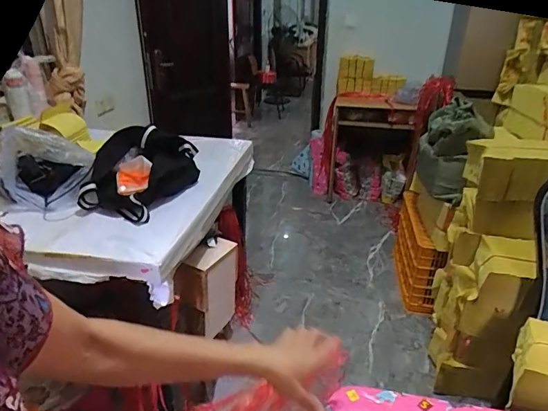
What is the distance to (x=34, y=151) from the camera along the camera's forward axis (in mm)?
1268

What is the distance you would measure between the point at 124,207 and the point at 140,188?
7.4 centimetres

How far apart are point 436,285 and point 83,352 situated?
64.65 inches

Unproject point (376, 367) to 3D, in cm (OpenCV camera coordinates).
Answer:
(44.6, 70.1, 174.8)

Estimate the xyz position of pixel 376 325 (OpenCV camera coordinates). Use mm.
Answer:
(484, 569, 1909)

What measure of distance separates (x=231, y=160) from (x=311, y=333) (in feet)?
3.81

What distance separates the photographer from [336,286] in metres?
2.20

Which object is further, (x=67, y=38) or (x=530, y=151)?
(x=67, y=38)

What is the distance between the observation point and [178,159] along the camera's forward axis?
1281 mm

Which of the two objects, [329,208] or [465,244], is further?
[329,208]

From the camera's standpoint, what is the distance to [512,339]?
4.337ft

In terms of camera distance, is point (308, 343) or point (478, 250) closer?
point (308, 343)

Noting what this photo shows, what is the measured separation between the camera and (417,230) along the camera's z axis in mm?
1949

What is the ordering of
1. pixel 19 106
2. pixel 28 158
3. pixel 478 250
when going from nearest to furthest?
pixel 28 158, pixel 478 250, pixel 19 106

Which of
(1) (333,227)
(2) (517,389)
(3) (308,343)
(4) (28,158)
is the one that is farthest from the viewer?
(1) (333,227)

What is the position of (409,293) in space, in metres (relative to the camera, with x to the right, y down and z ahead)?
(0.659, 0.428, 1.953)

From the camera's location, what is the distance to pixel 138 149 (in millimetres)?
1284

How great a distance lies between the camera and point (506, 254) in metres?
1.35

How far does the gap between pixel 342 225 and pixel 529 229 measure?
4.689 feet

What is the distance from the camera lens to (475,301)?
4.477ft

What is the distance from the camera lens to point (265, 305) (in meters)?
2.03

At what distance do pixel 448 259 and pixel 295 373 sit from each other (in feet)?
4.36

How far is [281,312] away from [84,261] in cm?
122.0
